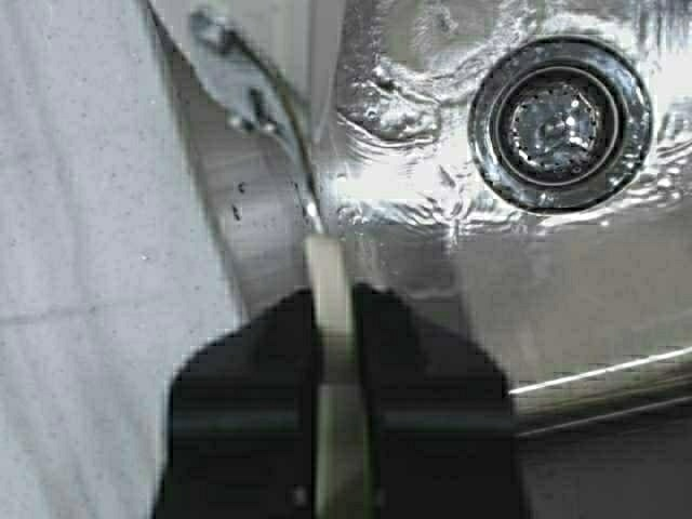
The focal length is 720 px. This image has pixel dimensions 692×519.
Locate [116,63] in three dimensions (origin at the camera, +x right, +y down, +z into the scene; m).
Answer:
(-0.102, -0.096, 0.316)

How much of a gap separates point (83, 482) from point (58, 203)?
130mm

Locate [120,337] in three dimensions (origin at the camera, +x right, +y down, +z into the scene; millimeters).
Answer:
(-103, 26, 326)

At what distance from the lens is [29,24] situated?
0.326 meters

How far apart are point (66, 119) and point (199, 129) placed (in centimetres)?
6.3

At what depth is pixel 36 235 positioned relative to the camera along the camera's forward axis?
0.333 m

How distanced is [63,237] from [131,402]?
82 millimetres

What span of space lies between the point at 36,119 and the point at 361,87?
0.149 m

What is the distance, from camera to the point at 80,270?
1.077 ft

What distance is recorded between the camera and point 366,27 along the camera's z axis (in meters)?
0.318

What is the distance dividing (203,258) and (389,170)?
3.78 inches

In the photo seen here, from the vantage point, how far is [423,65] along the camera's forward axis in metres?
0.322

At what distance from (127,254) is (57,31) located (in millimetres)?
105

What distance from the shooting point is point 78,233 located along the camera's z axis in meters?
0.327

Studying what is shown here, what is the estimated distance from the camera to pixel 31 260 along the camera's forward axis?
0.335 metres

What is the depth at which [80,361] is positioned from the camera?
33.2 cm

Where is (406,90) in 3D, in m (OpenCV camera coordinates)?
(0.026, -0.087, 0.327)

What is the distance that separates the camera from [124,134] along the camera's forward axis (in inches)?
12.49
